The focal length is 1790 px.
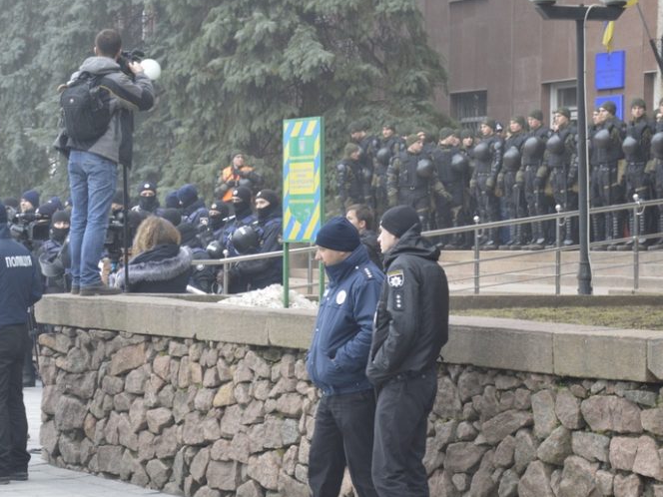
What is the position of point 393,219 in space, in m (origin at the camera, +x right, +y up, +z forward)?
(0.32, 0.15, 9.16)

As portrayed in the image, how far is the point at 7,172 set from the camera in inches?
1498

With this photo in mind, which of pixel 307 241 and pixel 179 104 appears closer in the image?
pixel 307 241

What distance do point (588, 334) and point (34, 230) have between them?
606 cm

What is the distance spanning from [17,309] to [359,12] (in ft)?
60.5

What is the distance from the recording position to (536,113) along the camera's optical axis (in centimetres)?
2296

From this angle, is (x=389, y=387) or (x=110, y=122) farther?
(x=110, y=122)

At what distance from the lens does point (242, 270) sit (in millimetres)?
17932

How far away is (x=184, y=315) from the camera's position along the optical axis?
12086mm

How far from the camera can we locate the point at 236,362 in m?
11.5

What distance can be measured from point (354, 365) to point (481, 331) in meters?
0.68

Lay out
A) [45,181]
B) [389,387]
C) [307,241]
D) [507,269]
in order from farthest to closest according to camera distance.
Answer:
[45,181]
[507,269]
[307,241]
[389,387]

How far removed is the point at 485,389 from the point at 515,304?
3.59 m

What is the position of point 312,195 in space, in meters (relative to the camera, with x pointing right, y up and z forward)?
(-0.12, 0.34, 11.38)

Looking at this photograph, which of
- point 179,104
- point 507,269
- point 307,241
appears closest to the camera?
point 307,241

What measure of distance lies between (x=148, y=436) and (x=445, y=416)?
356 cm

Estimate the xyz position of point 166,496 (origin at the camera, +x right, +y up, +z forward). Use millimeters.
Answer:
(-1130, -1696, 12225)

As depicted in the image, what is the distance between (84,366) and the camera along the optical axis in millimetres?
13517

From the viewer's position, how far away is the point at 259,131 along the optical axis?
30.7m

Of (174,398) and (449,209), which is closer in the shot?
(174,398)

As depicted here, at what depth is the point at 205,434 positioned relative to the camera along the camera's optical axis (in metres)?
11.9

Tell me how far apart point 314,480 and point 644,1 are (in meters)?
20.4

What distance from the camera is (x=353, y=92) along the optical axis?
100.0 feet
